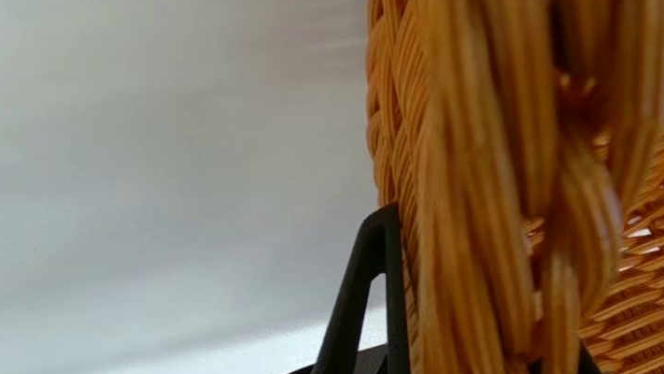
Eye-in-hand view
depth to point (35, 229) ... 165 millimetres
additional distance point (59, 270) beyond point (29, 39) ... 37 millimetres
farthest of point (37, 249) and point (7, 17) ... Point (37, 249)
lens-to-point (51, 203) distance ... 162 millimetres
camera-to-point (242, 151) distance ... 167 millimetres
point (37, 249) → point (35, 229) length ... 7 millimetres
